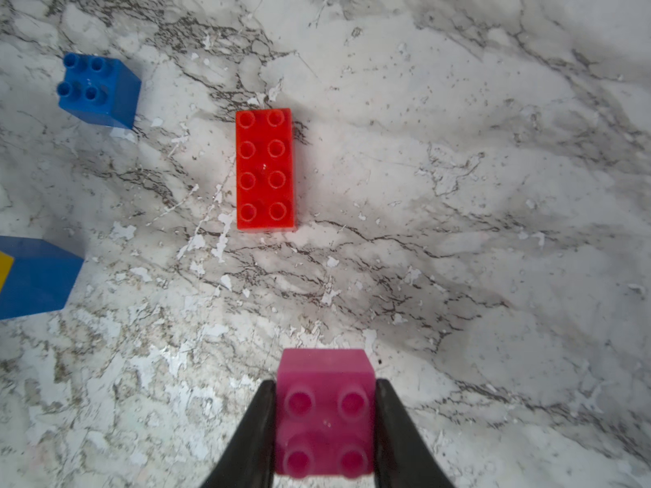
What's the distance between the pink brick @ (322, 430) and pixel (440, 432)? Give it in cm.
Around 11.8 centimetres, point to point.

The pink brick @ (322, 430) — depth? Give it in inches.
It's 3.1 inches away.

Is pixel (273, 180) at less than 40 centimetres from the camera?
yes

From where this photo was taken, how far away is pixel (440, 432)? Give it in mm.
Approximately 161 millimetres.

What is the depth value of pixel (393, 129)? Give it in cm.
Estimated at 17.2 centimetres.

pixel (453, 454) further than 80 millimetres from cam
yes

